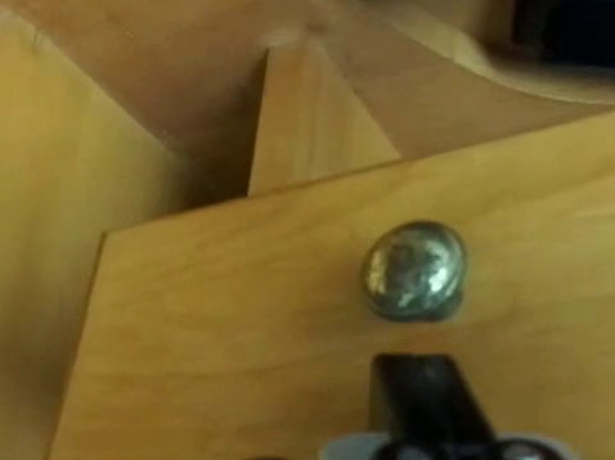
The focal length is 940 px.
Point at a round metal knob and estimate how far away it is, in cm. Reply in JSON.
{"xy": [414, 270], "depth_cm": 18.9}
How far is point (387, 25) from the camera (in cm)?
37.2
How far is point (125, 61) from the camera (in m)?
0.406
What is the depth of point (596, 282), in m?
0.177
